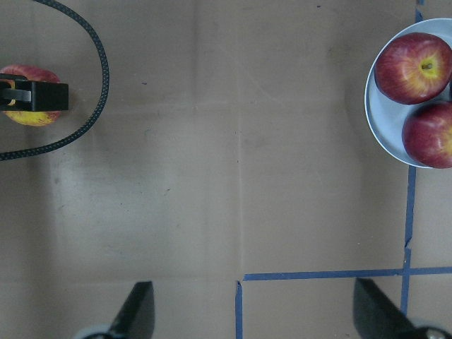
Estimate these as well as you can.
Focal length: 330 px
Prompt: To open up the sideways distance to the pinkish-red apple at [35, 73], should the arm shift left or right as seen by the wrist camera?
Response: right

Prompt: Would moving the pinkish-red apple at [35, 73] leftward in the camera view bring it horizontally closer to the darker red apple at [413, 67]?
Response: no

